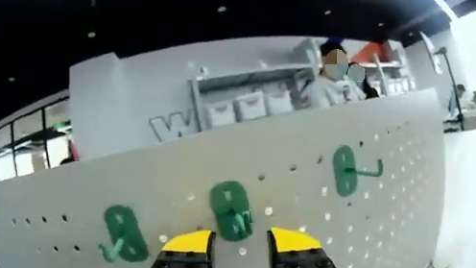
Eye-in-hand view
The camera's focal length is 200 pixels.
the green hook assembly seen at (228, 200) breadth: 2.4 cm
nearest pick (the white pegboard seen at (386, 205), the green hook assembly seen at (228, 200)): The green hook assembly
